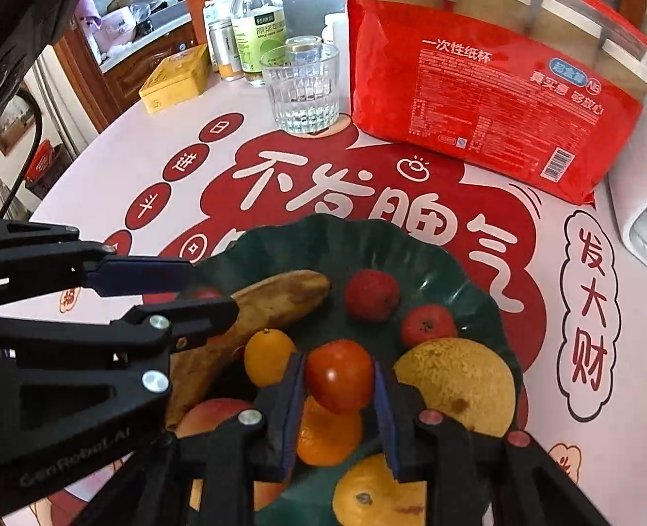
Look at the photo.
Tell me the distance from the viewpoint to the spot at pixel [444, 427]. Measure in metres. About 0.067 metres.
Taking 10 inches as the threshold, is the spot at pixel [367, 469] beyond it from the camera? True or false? False.
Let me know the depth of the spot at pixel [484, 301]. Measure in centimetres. About 16.6 centimetres.
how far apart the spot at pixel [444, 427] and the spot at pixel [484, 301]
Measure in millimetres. About 122 millimetres.
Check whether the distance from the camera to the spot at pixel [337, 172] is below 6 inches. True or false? False.
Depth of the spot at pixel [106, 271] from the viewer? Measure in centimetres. About 10.0 centimetres.
